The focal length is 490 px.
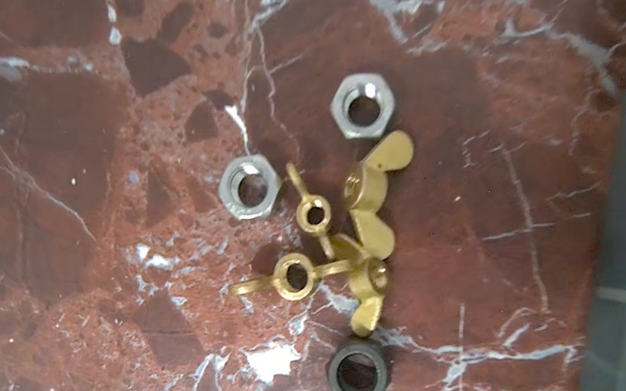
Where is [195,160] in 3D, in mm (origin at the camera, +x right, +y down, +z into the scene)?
(-49, -13, 222)

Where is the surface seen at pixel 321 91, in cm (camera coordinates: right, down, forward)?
(0.5, -4.0, 21.6)

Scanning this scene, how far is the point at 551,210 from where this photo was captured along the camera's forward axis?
0.194 meters

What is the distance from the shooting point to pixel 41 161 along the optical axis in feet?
0.765

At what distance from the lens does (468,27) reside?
20.9 centimetres

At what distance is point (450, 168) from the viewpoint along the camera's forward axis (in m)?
0.203

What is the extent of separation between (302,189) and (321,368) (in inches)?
2.74

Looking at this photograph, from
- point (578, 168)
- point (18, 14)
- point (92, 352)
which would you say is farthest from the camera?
point (18, 14)

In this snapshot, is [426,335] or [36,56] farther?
[36,56]

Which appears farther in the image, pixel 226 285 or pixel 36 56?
pixel 36 56

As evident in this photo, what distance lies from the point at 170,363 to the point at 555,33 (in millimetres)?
207

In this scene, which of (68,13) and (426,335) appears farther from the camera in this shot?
(68,13)

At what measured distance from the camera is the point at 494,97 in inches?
8.01

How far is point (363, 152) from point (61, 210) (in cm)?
13.3

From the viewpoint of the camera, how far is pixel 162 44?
0.755 ft

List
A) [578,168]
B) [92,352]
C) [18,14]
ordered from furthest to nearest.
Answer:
[18,14] > [92,352] > [578,168]

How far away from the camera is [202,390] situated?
8.26 inches

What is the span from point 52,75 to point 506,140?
19.8cm

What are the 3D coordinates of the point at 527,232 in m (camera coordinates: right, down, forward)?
(0.089, 0.015, 0.195)

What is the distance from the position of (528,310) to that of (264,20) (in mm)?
160

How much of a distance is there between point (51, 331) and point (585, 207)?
0.231 m

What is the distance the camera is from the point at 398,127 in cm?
20.9

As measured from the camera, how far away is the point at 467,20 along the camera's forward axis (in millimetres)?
209
